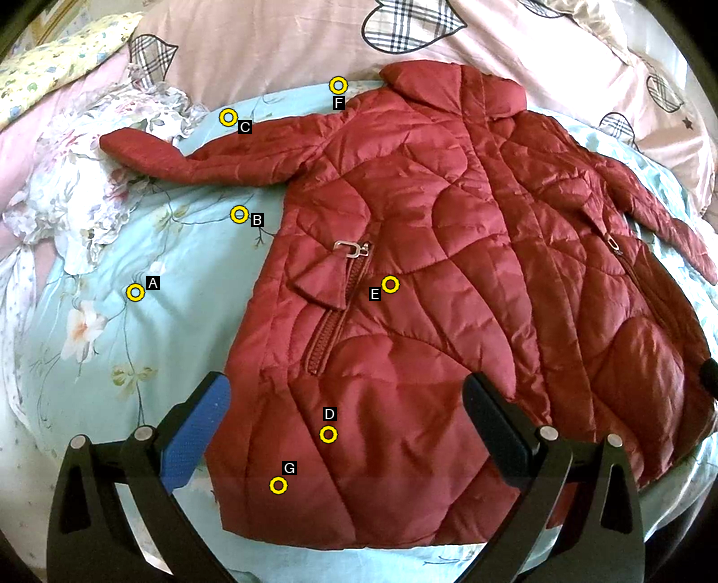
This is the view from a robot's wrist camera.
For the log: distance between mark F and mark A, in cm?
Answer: 48.0 cm.
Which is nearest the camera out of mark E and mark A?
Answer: Mark E.
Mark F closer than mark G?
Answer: No.
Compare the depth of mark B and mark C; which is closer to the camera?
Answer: Mark B.
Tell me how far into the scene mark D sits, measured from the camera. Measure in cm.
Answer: 13.9 cm.
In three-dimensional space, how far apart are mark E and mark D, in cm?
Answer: 12.2 cm.
